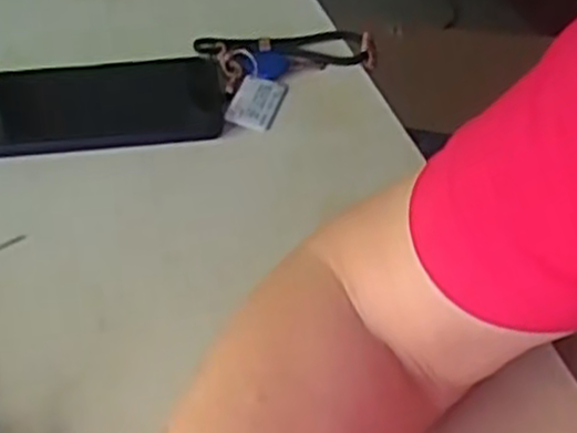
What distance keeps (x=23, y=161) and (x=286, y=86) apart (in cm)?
18.6

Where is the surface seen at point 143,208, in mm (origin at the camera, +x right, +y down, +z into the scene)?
(-91, -5, 539)

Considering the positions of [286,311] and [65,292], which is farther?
[65,292]

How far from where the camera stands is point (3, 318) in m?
0.472

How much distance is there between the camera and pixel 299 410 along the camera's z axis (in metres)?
0.361

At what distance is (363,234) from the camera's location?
0.395 meters

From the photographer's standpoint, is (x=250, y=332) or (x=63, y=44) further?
(x=63, y=44)

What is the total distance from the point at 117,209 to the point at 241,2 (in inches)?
12.60

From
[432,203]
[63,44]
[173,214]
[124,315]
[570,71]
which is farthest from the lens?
[63,44]

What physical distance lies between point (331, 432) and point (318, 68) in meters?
0.327

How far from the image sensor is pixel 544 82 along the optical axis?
313 mm

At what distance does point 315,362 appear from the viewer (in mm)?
369

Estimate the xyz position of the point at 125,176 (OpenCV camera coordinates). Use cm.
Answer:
(-10.5, -2.6, 55.3)

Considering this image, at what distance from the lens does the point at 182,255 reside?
51.3 cm

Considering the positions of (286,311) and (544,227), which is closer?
(544,227)

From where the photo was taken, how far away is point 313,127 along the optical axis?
574mm

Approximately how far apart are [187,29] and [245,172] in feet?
0.905

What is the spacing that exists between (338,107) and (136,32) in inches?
9.47

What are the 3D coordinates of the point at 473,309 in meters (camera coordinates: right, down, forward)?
(0.076, 0.038, 0.354)

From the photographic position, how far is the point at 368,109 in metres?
0.606

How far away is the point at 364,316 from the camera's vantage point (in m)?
0.379

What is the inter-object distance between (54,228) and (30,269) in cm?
3.5

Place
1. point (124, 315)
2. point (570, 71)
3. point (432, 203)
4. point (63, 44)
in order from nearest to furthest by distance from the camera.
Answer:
point (570, 71)
point (432, 203)
point (124, 315)
point (63, 44)
